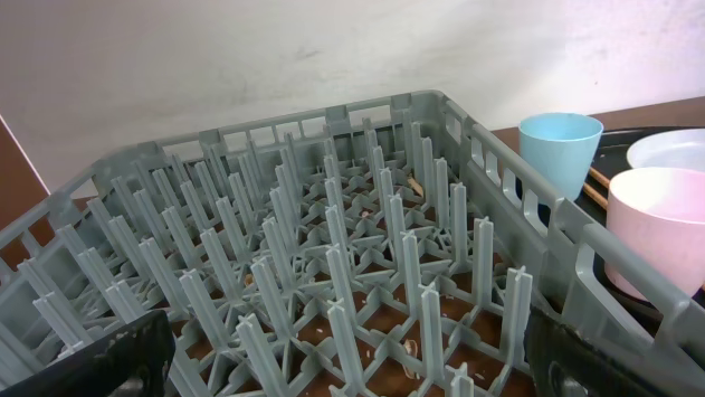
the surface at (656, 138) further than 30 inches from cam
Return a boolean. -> False
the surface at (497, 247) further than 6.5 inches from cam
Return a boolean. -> True
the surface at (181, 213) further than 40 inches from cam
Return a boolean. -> False
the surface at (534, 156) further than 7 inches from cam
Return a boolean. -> True
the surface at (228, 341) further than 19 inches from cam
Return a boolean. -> False
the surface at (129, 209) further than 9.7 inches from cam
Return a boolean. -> True
